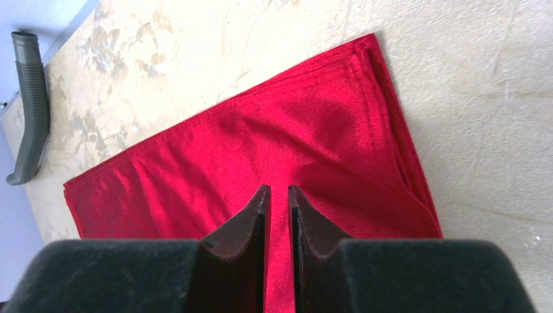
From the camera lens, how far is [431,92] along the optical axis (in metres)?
0.11

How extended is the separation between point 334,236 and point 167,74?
0.18 metres

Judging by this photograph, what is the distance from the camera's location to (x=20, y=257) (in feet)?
1.93

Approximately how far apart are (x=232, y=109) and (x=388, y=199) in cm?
10.2

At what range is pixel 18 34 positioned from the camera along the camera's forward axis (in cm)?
30.6

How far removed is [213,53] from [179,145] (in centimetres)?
7.7

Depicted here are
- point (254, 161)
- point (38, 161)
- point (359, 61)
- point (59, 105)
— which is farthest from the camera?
point (38, 161)

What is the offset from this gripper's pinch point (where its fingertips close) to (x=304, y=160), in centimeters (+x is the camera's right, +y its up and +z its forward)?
(1.4, 1.6, 0.0)

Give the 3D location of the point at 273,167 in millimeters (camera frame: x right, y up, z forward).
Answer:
(-5, -3, 165)

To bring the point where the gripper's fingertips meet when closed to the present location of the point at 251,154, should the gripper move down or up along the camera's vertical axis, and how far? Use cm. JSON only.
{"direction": "up", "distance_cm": 1.9}

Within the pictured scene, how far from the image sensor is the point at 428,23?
0.343 feet

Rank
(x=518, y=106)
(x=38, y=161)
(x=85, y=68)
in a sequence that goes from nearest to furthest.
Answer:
(x=518, y=106), (x=85, y=68), (x=38, y=161)

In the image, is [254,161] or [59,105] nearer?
[254,161]

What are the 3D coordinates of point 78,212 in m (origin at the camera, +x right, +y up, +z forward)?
(-0.284, -0.071, 0.392)

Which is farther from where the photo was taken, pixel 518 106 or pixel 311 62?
pixel 311 62

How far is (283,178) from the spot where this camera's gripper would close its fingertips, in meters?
0.01

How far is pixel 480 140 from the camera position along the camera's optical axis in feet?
0.34

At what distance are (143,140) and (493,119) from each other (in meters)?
0.24

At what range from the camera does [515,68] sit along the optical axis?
0.09 metres

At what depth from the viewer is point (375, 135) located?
0.406ft

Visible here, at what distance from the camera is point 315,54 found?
134 mm

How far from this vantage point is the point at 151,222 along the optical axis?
0.27 m

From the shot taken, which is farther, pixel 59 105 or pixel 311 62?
pixel 59 105

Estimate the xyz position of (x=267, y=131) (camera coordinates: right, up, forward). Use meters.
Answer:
(-0.008, 0.017, 0.161)

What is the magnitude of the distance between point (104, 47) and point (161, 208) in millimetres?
151

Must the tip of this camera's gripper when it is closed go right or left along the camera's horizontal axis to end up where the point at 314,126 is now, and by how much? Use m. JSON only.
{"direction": "right", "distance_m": 0.018}
